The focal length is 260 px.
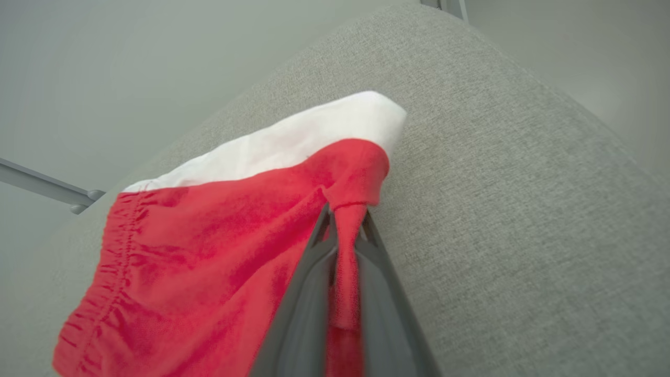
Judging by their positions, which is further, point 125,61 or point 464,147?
point 125,61

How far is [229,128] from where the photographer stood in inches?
8.29

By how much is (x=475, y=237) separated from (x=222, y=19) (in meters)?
0.493

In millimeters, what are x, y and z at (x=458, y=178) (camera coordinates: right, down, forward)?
(60, -4, 124)

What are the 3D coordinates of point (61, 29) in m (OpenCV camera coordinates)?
(-0.414, -0.241, 0.363)

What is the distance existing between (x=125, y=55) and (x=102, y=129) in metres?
0.189

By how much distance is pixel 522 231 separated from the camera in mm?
106

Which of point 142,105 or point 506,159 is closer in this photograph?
point 506,159

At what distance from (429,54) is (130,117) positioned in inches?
23.34

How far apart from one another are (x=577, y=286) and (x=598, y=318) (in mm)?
12

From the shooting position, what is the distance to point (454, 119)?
0.136 m

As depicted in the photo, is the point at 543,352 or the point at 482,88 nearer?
the point at 543,352

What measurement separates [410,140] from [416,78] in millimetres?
44

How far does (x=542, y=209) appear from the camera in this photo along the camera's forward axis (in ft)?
0.343

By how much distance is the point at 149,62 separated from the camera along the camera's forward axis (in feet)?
1.448

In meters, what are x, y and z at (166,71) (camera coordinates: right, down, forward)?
(-0.306, -0.211, 0.462)

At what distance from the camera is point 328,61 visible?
19.6 centimetres

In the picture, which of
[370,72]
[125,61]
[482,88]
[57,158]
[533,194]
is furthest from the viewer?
[57,158]

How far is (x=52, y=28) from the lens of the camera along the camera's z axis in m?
0.358

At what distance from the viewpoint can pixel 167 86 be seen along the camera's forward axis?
482mm

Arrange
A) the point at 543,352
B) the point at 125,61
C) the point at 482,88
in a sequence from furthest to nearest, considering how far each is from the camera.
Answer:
the point at 125,61 > the point at 482,88 > the point at 543,352

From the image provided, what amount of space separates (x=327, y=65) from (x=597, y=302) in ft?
0.646

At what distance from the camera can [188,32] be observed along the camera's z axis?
0.421 m
